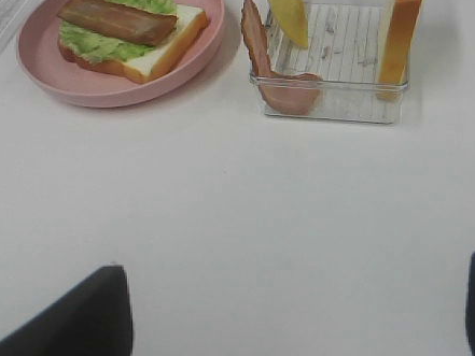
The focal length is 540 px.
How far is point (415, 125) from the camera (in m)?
0.470
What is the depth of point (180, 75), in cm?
49.1
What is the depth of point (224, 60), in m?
0.539
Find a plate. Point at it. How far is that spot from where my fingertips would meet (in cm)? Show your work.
Where the fingertips would meet: at (291, 294), depth ≈ 12.0 cm
Plate: at (77, 86), depth ≈ 51.7 cm
Ahead = object depth − fingertip depth = 51.7 − 12.0 = 39.7 cm
Right of the fingertips ≈ -20.5 cm
Down from the fingertips ≈ -9.7 cm
Distance = √(ahead² + right² + down²) = √(39.7² + (-20.5)² + (-9.7)²) = 45.7 cm
